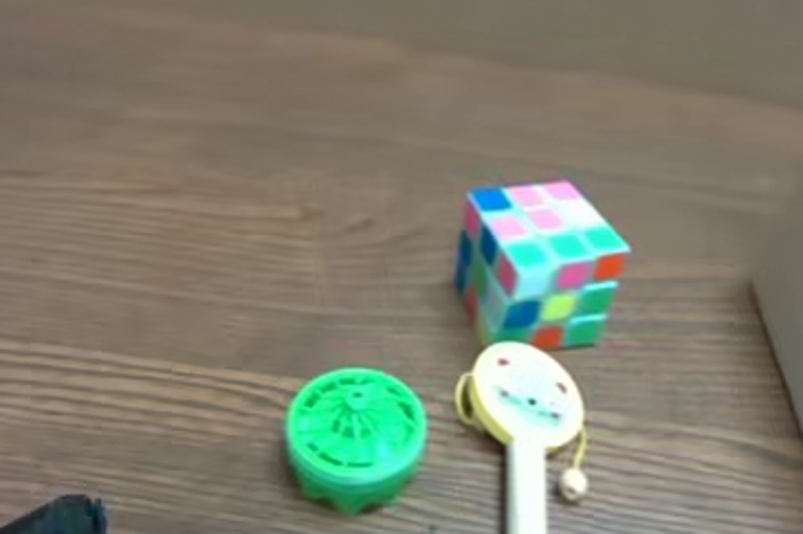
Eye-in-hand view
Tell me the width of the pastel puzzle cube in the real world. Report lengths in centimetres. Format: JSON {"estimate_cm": 7.7}
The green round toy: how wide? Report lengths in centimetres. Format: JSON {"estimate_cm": 5.0}
